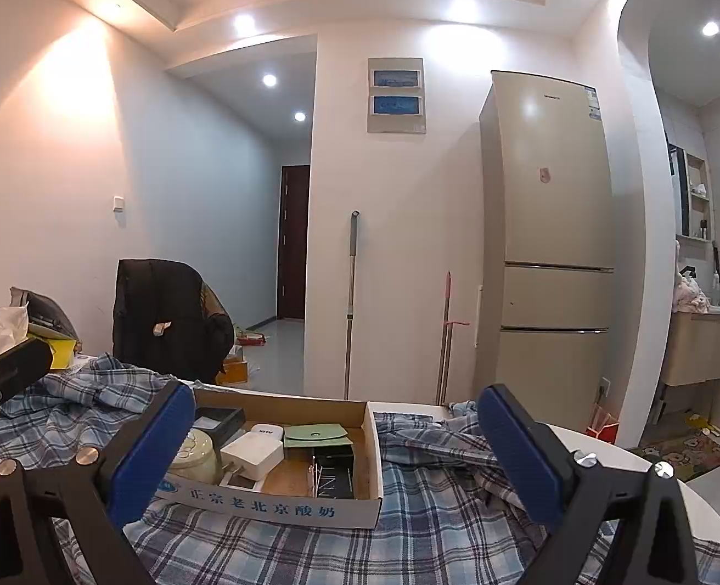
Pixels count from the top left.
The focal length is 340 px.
**Question:** Which one's further back, the surface at (246, 161) or the surface at (347, 342)?
**Answer:** surface at (246, 161)

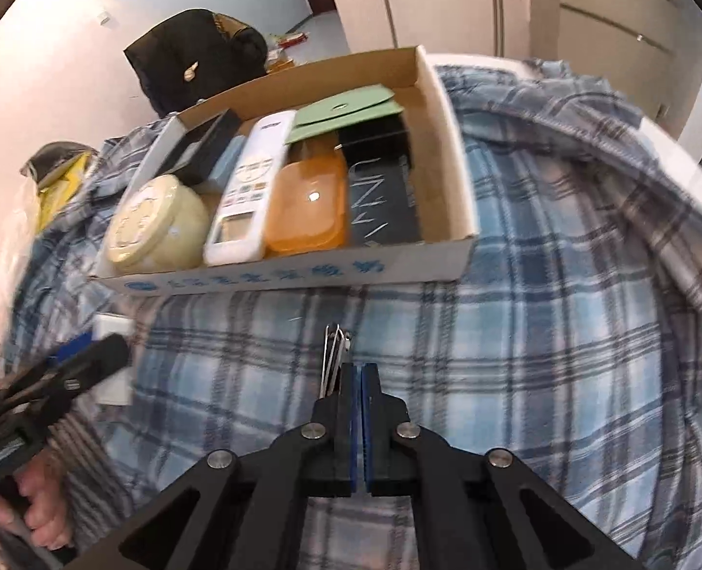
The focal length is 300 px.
**Question:** Which one's further back, the surface at (526, 453) or the surface at (315, 153)?
**Answer:** surface at (315, 153)

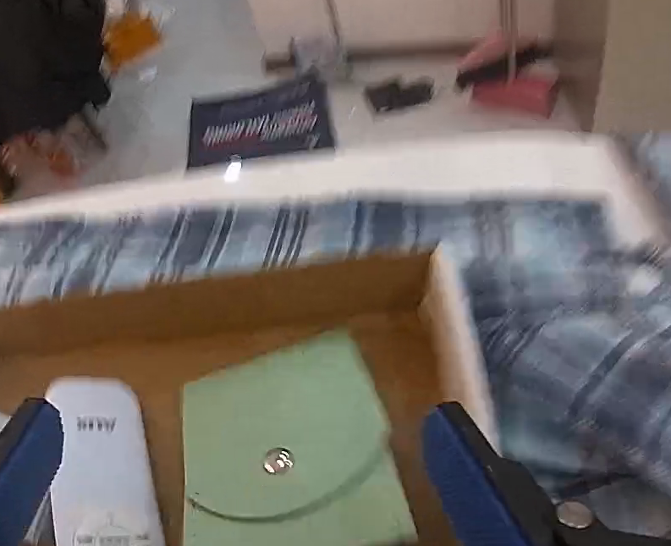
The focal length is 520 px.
**Question:** Which one's further back, the surface at (404, 6) or the surface at (160, 49)?
**Answer:** surface at (160, 49)

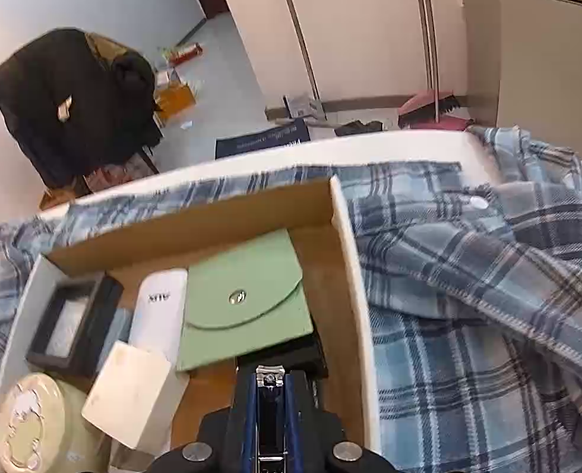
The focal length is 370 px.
**Question:** Which one's further back, the surface at (115, 175) or the surface at (499, 431)?
**Answer:** surface at (115, 175)

